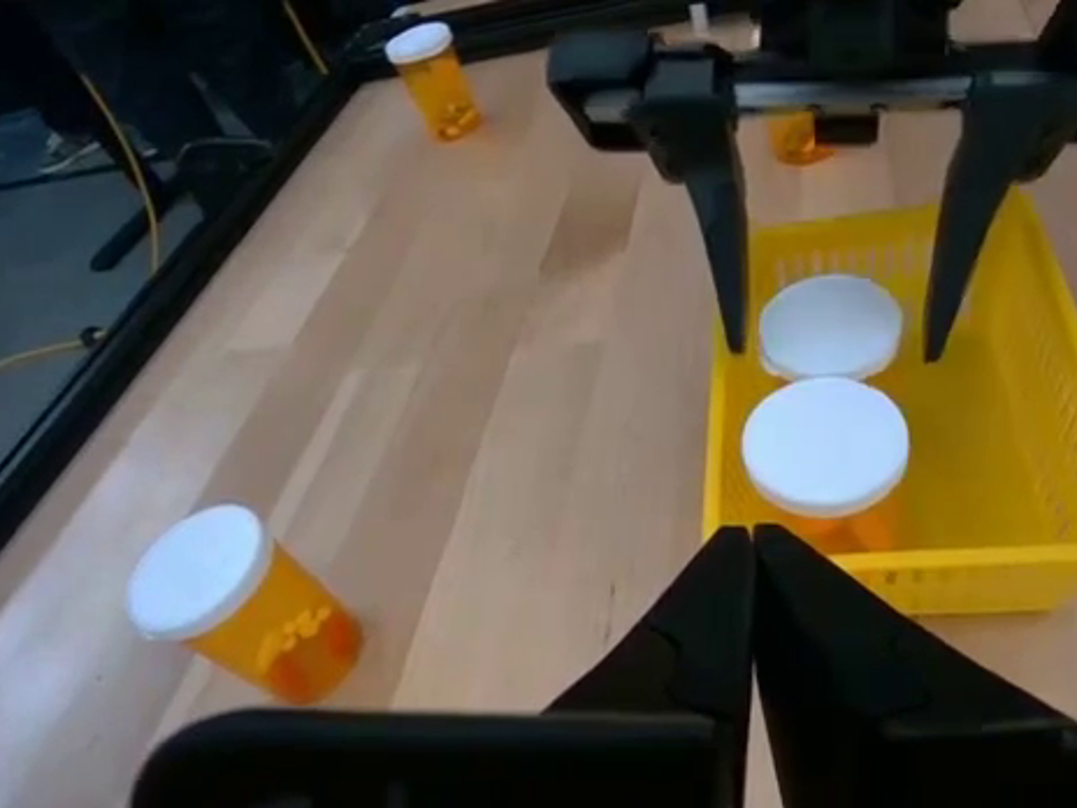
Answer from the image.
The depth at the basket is 25.1cm.
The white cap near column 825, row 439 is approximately 4.4cm in width.
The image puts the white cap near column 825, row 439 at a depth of 20.5cm.
